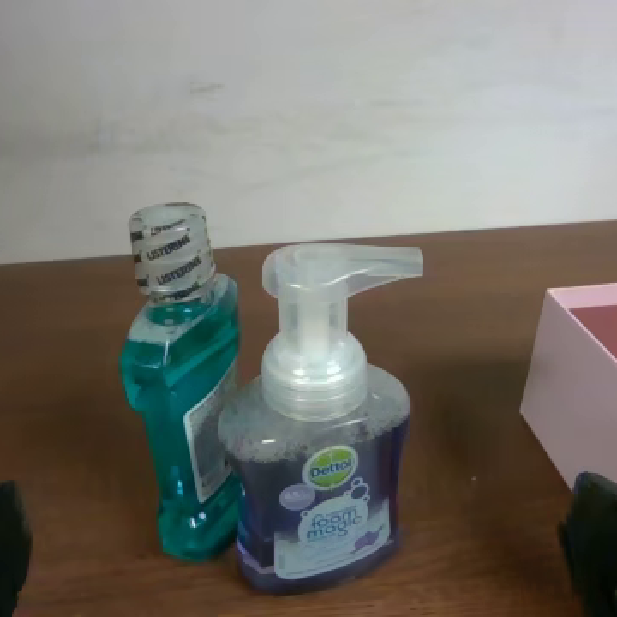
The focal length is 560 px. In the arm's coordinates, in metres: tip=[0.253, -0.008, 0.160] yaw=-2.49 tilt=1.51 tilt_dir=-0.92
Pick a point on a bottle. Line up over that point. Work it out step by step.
Bottle: at (312, 420)
Going straight down, the gripper lands: below the picture
Error right in the picture ≈ 0.002 m
Error up in the picture ≈ 0.100 m
Picture right, in the arm's axes = (cos(yaw), sin(yaw)) = (cos(-2.49), sin(-2.49)) = (-0.795, -0.606)
Picture up, in the arm's axes = (-sin(yaw), cos(yaw)) = (0.606, -0.795)
Move = error right × picture right + error up × picture up = 0.002 × (-0.795, -0.606) + 0.100 × (0.606, -0.795) = (0.059, -0.081) m
Goal = tip + move = (0.253, -0.008) + (0.059, -0.081) = (0.312, -0.089) m
Length of the move = √(0.059² + (-0.081)²) = 0.100 m
Lined up before moving (within 0.02 m)? 0.100 ≥ 0.02, so no
